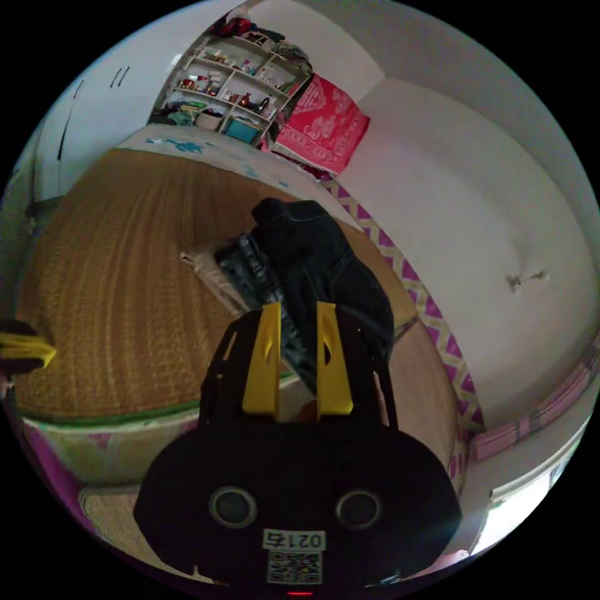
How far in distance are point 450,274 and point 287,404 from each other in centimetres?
175.2

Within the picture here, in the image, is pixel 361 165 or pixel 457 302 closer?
pixel 457 302

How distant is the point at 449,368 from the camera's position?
1.285 m

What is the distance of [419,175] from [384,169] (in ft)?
1.418

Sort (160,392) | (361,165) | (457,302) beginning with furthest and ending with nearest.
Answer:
(361,165)
(457,302)
(160,392)

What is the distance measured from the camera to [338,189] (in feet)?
6.539

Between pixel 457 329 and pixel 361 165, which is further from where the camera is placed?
pixel 361 165

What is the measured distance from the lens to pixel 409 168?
1.341 metres

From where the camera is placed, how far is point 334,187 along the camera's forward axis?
2.026m

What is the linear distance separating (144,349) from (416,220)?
2.065 metres

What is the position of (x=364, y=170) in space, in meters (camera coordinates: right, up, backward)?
(0.768, 1.627, -1.715)

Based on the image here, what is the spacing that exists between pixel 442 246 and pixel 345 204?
48.03 inches

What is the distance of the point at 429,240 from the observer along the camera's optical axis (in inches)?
54.20

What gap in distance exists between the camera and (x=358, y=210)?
186.2 centimetres

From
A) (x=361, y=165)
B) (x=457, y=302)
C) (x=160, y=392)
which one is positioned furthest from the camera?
(x=361, y=165)

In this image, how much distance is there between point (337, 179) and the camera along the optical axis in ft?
6.527

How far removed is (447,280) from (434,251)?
0.991 ft

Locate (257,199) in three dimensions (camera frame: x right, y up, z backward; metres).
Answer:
(-0.201, 0.491, -0.731)

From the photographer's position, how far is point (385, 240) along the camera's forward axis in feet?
5.567

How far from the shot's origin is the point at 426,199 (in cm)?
130.7

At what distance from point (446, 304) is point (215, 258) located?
1.814 m

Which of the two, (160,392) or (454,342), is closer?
(160,392)

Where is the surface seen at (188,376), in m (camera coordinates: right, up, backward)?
(-0.184, -0.118, -0.243)
